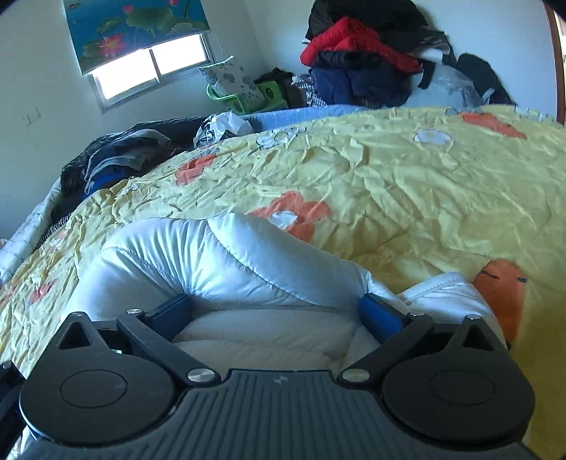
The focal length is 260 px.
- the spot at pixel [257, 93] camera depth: 1.94 m
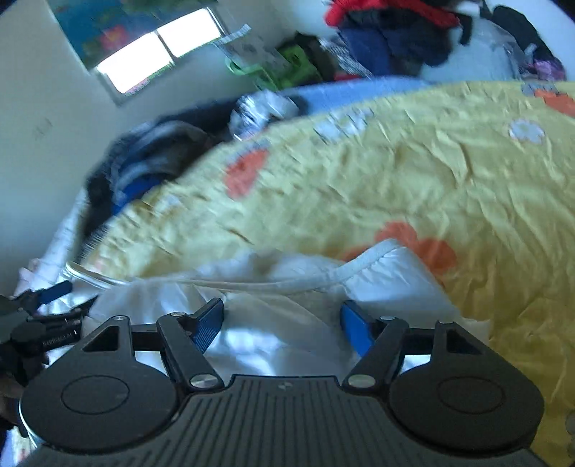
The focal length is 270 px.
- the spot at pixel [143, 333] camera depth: 0.08 m
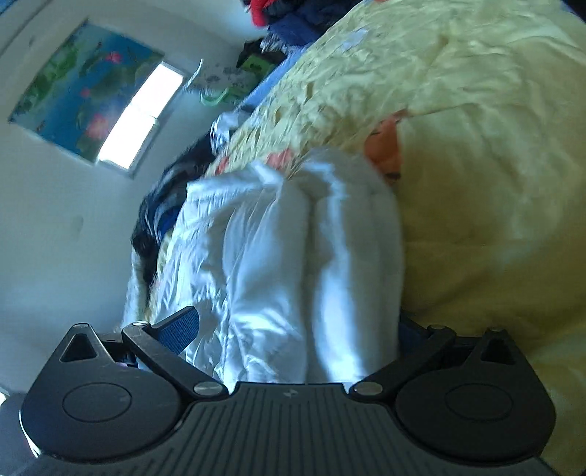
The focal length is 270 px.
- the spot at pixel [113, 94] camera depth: 1.74 m
